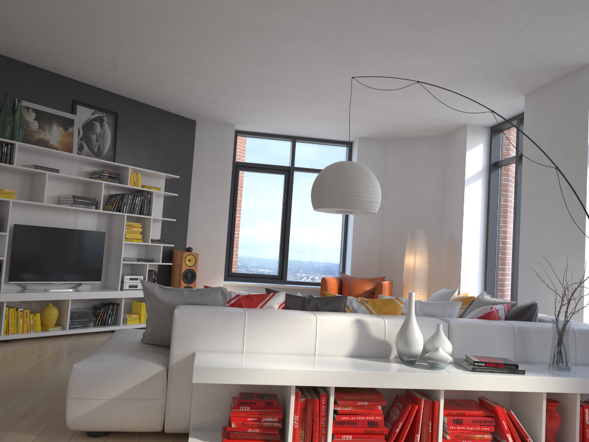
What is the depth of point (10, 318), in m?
5.277
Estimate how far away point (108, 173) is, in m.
6.305
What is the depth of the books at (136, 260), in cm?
672.3
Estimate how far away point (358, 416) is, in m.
2.723
